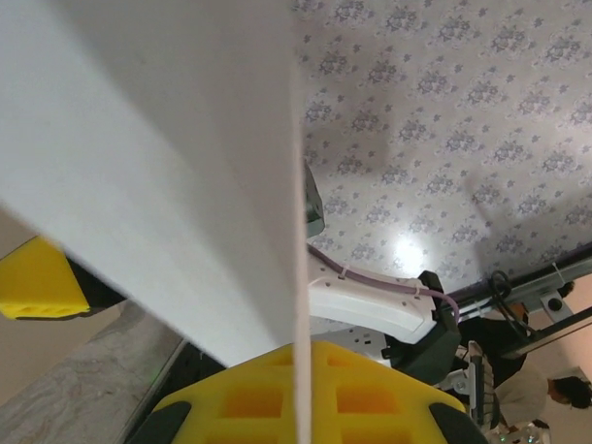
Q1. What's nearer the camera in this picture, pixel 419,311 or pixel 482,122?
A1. pixel 419,311

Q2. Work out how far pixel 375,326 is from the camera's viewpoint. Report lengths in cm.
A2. 43.3

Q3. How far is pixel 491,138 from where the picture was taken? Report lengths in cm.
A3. 66.7

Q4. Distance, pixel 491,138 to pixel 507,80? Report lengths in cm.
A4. 9.7

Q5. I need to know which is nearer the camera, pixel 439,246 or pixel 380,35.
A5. pixel 380,35

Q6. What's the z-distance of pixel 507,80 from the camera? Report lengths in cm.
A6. 62.9

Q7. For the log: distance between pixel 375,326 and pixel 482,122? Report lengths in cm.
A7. 44.2

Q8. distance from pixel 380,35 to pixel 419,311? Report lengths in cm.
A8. 46.4

